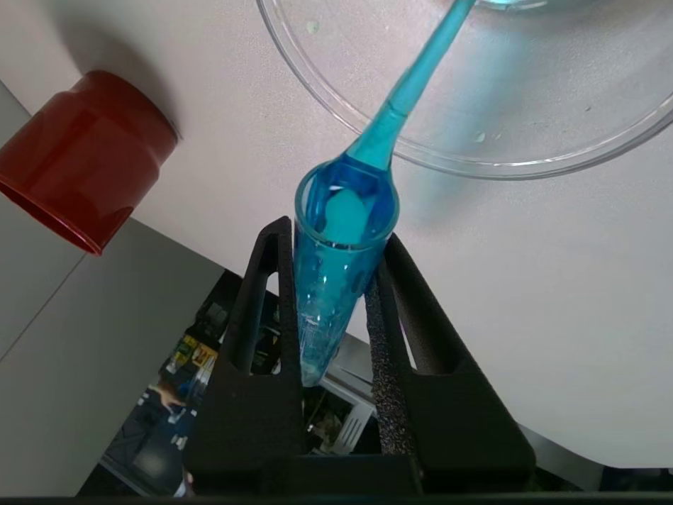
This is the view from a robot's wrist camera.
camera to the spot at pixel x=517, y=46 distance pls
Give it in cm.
That's 12.8 centimetres.

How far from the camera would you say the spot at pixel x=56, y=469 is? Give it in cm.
About 70.6 centimetres.

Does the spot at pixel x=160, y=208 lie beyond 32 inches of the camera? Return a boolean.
false

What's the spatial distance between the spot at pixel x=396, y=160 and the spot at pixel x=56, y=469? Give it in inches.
Straight line: 31.7 inches.

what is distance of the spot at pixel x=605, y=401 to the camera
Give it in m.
It's about 0.303 metres away.

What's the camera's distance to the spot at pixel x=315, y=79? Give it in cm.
Maybe 12.2 centimetres.

